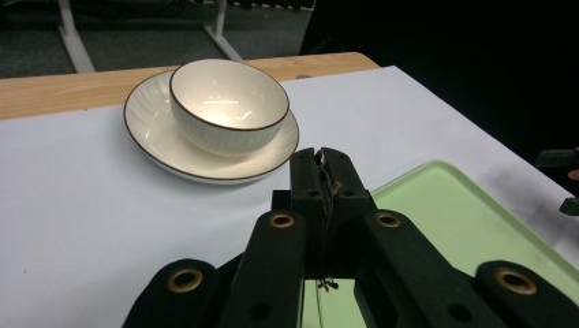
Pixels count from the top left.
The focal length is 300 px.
In reality, the bowl is 4.3 inches wide.
Going straight from the cream plate near column 201, row 167 to the bowl near column 230, row 100 covers 3.3 inches.
